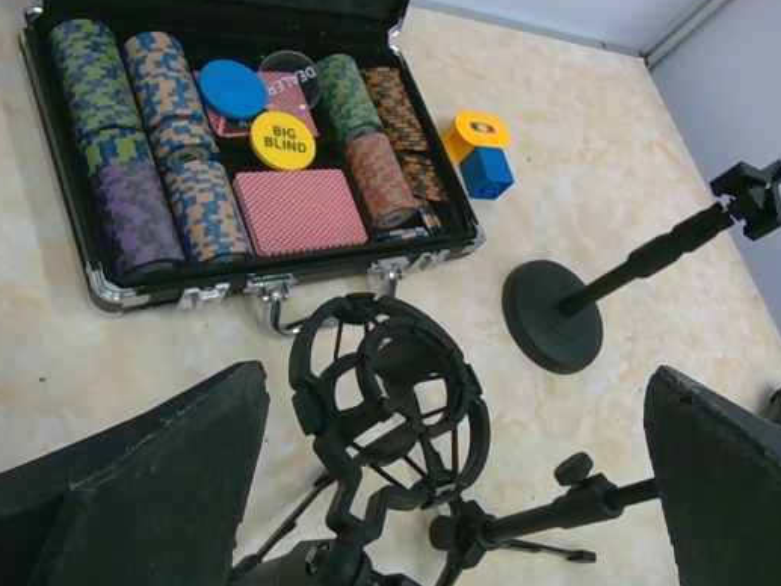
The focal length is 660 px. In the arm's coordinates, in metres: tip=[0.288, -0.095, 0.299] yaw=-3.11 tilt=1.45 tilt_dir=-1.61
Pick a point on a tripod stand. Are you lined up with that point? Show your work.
Tripod stand: pixel (472, 532)
Going straight down, the gripper lands at: (181, 569)
Offset right in the image ≈ 0.168 m
Offset up in the image ≈ 0.033 m
Image right, in the arm's axes = (cos(yaw), sin(yaw)) = (cos(-3.11), sin(-3.11)) = (-1.000, -0.032)
Image up, in the arm's axes = (-sin(yaw), cos(yaw)) = (0.032, -1.000)
Move = offset right * image right + offset up * image up = 0.168 * (-1.000, -0.032) + 0.033 * (0.032, -1.000) = (-0.167, -0.038) m
Target = tip + move = (0.288, -0.095) + (-0.167, -0.038) = (0.121, -0.133) m
Distance to move = sqrt((-0.167)^2 + (-0.038)^2) = 0.171 m
Lined up (within 0.02 m)? 0.171 >= 0.02, so no
